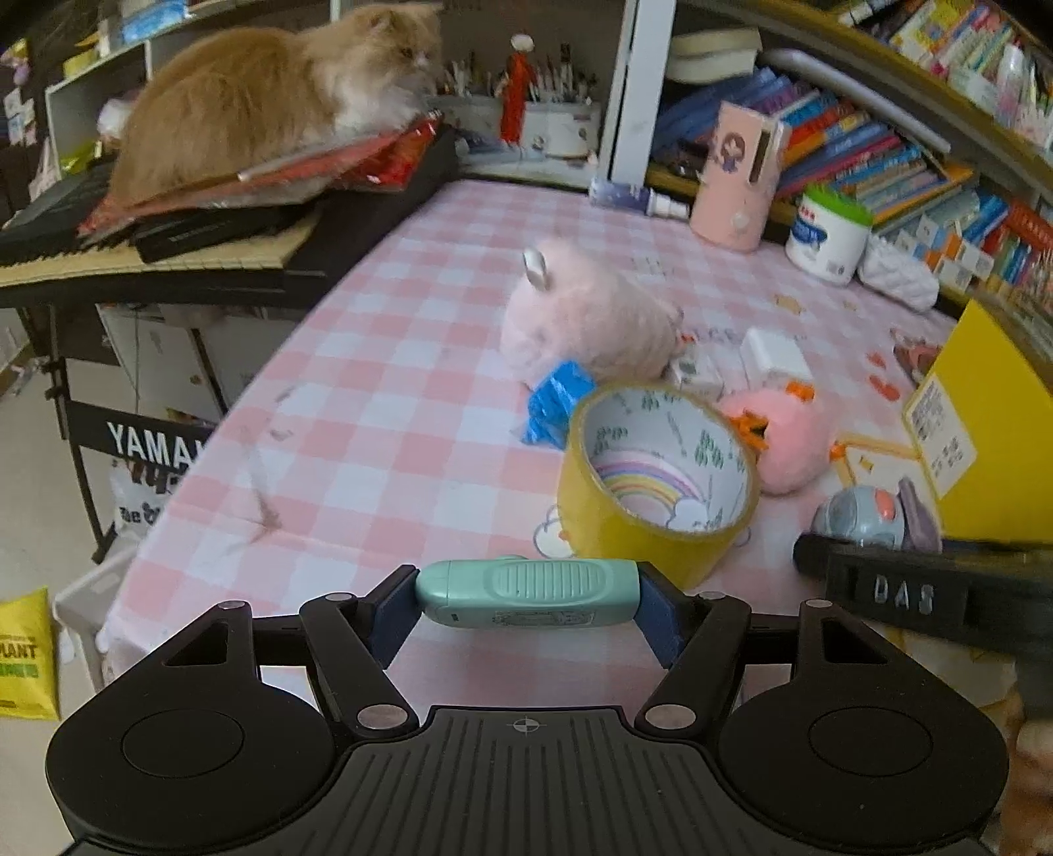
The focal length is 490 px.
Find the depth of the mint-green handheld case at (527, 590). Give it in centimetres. ~13 centimetres
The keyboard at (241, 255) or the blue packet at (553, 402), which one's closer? the blue packet
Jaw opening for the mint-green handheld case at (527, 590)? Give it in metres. ~0.02 metres
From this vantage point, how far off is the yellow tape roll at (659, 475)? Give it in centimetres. ~24 centimetres
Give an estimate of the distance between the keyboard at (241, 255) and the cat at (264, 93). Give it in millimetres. ~200 millimetres
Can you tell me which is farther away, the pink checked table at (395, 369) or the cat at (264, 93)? the cat
